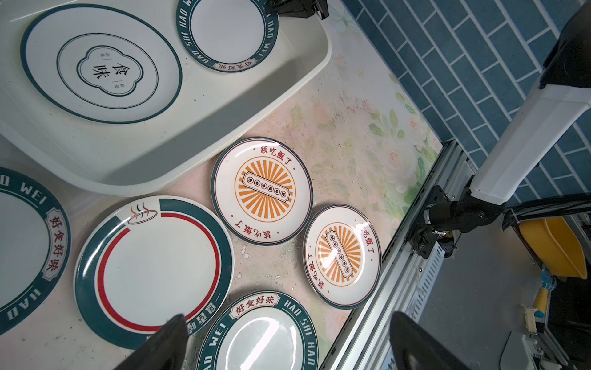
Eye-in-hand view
Prompt: Which side would I find the lettered teal-rimmed plate at pixel 42,221 on relative to my fingers, left or right?
Response: left

Prompt: I want to know how far the lettered teal-rimmed plate at pixel 42,221 is from the camera. Spell it out.
Response: twenty-four centimetres

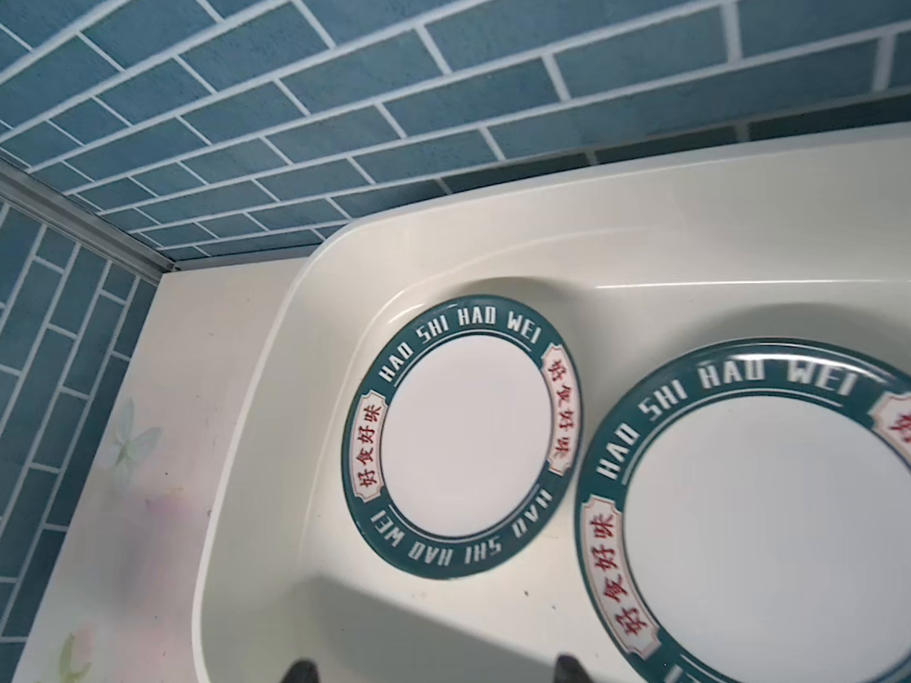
Prompt: Which side would I find the teal-rimmed lettered plate at pixel 800,529 on relative to my fingers, left or right?
Response: right

Prompt: I want to know how far the teal-rimmed lettered plate at pixel 800,529 is from the camera. Spell it out.
Response: twenty-eight centimetres

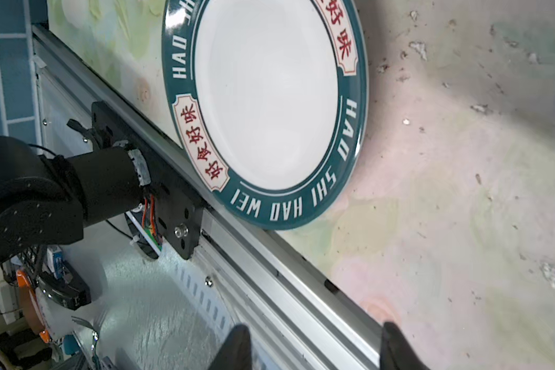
Prompt: Which side would I find the teal-rimmed lettered plate at pixel 264,38 on relative to my fingers, left or right?
Response: left

Prompt: I want to know how far the teal-rimmed lettered plate at pixel 264,38 is from the camera. Spell it out.
Response: twenty-three centimetres

